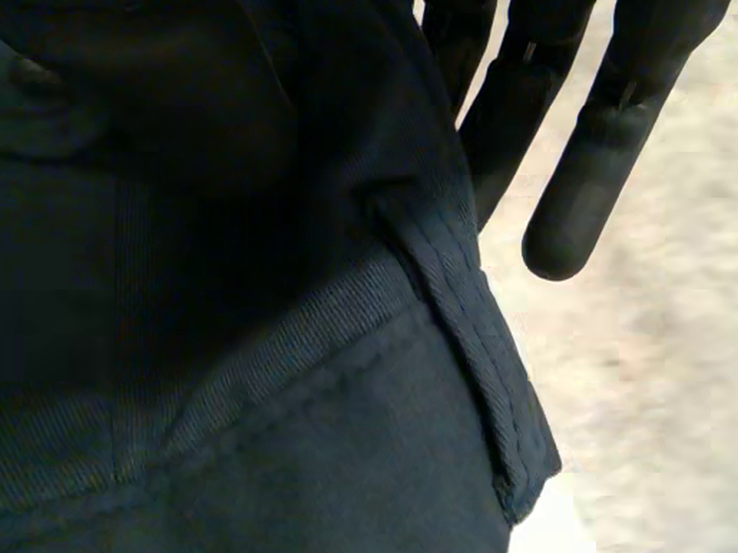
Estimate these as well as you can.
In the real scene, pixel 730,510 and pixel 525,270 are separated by 11.4 inches, point to point.
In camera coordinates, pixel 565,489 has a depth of 22.5 inches.
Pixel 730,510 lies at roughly 20.2 inches from the camera.
